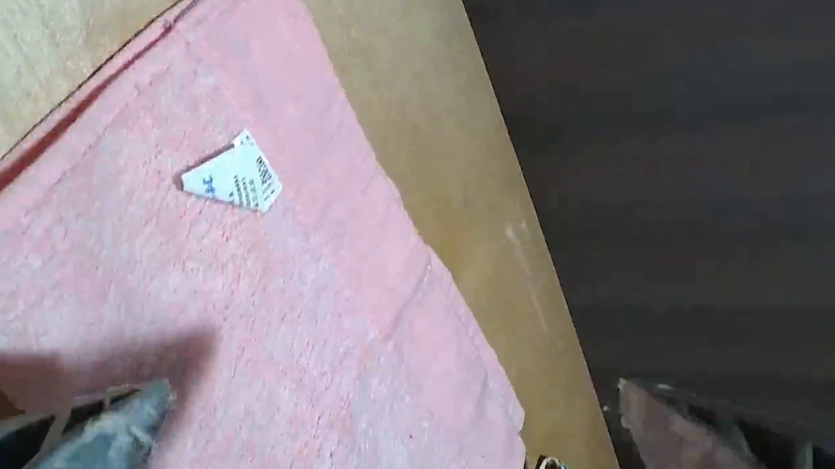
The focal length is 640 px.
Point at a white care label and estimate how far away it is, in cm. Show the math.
Pixel: (240, 175)
Edges: (213, 156), (251, 209)
Size in pixels = sqrt((251 - 213)^2 + (209 - 156)^2) = 65 px
Physical size ≈ 2.3 cm
Distance = focal length * physical size / size in pixels = 640 * 2.3 / 65 = 22.6 cm
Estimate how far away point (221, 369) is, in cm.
21.5
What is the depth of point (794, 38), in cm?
81.1
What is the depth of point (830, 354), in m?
1.074
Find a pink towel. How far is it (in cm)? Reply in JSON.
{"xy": [341, 453], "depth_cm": 26.1}
